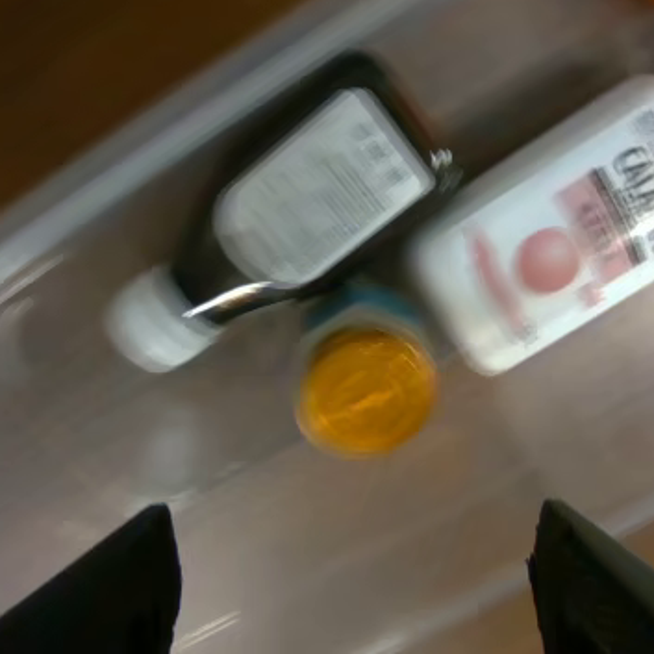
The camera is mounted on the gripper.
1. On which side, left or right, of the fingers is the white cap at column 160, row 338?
left
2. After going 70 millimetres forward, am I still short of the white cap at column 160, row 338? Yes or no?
yes
